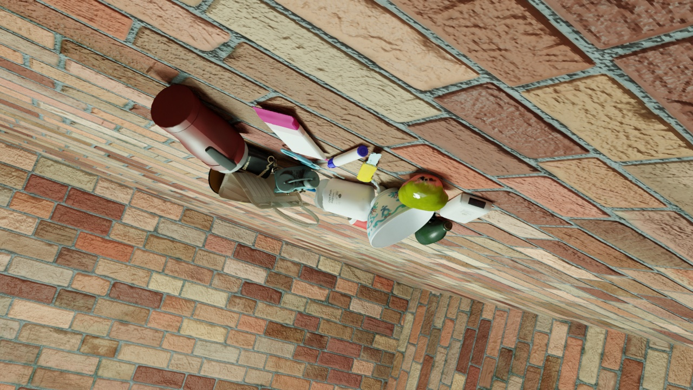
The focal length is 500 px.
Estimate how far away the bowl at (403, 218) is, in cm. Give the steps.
Edge pixels: (397, 190), (368, 238)
Physical span across the line of sight ≈ 11.2 cm
Span in pixels = √((397 - 368)² + (238 - 190)²) = 56 px
Depth = focal length × physical span / span in pixels = 500 × 11.2 / 56 = 100.0 cm
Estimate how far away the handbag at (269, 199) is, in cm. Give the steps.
Edge pixels: (209, 178), (319, 218)
Physical span across the line of sight ≈ 25.3 cm
Span in pixels = √((319 - 209)² + (218 - 178)²) = 117 px
Depth = focal length × physical span / span in pixels = 500 × 25.3 / 117 = 108.1 cm
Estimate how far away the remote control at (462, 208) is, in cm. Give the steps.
Edge pixels: (438, 212), (492, 203)
Physical span across the line of sight ≈ 10.3 cm
Span in pixels = √((492 - 438)² + (212 - 203)²) = 55 px
Depth = focal length × physical span / span in pixels = 500 × 10.3 / 55 = 93.6 cm
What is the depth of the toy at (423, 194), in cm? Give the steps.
Edge pixels: (398, 195), (447, 195)
Physical span across the line of sight ≈ 8.7 cm
Span in pixels = 447 - 398 = 49 px
Depth = focal length × physical span / span in pixels = 500 × 8.7 / 49 = 88.8 cm
